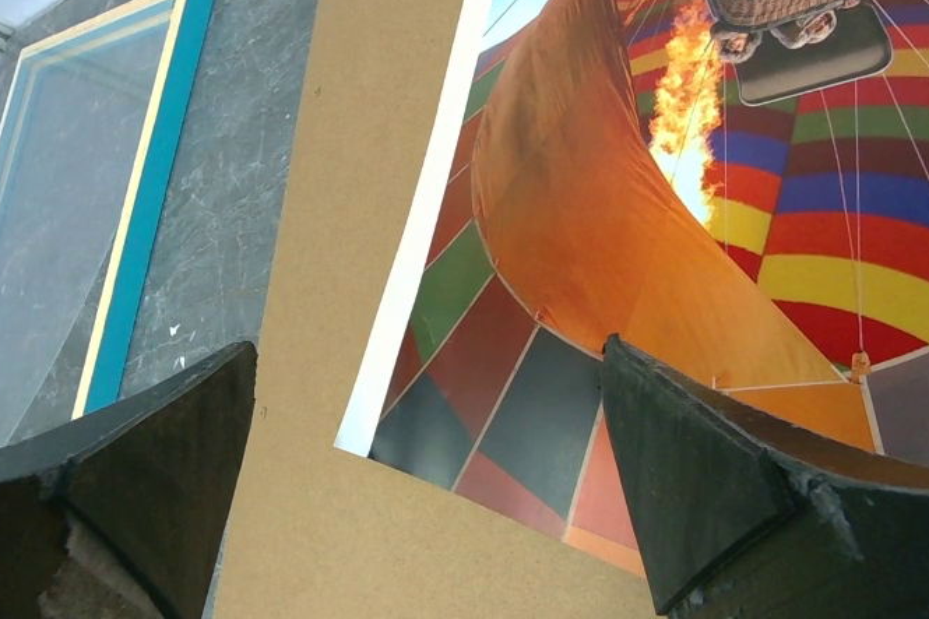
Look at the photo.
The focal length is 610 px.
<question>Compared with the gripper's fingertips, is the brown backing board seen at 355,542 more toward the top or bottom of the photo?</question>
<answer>Bottom.</answer>
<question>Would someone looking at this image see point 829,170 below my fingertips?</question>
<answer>No.</answer>
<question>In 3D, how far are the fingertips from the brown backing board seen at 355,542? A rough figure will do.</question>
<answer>Approx. 15 cm.</answer>
